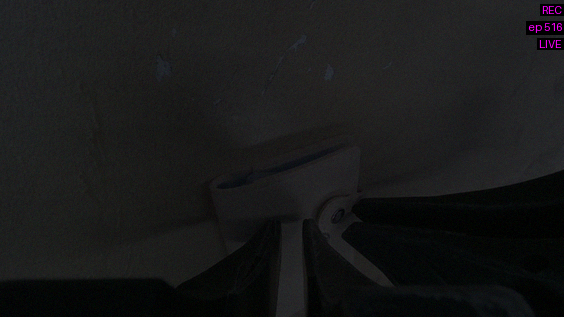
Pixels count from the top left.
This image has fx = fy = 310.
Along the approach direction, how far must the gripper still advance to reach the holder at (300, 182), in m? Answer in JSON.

{"value_m": 0.013}

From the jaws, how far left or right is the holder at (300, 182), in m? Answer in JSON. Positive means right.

{"right_m": 0.004}

